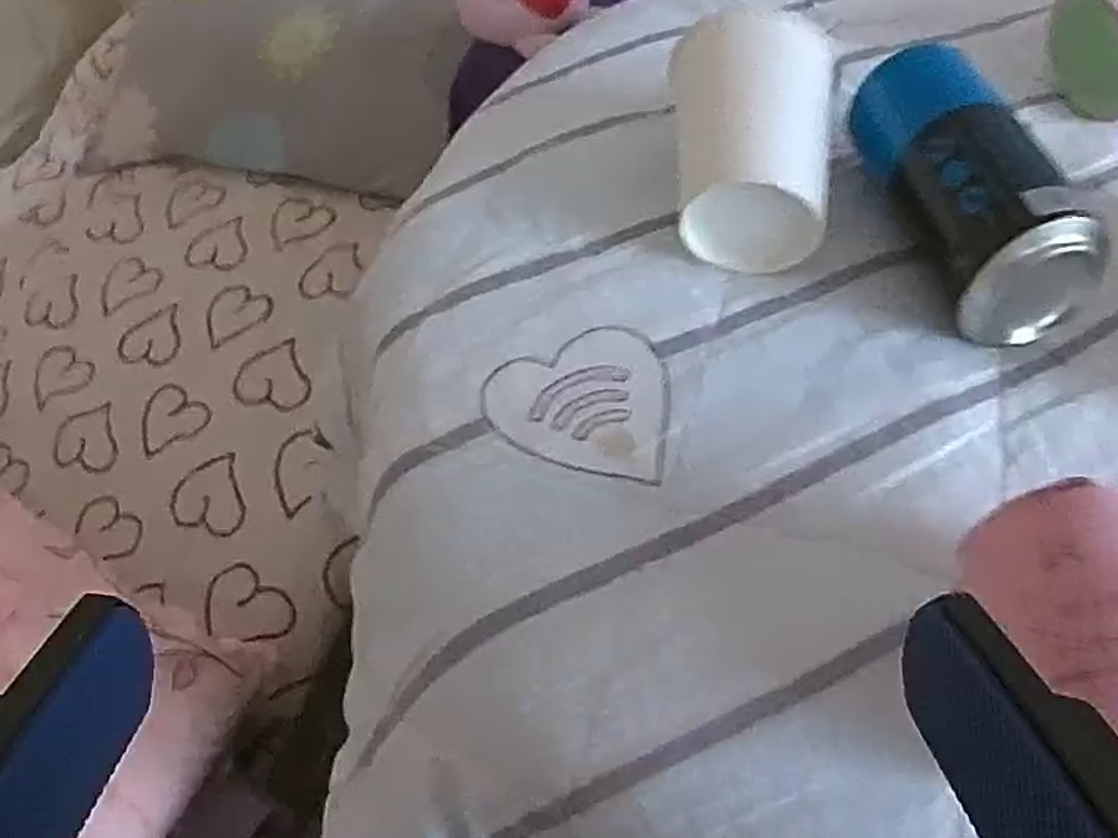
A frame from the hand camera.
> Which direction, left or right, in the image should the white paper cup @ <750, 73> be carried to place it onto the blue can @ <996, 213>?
right
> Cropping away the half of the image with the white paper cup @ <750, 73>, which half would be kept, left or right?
left
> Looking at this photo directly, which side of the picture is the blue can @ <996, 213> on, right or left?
right
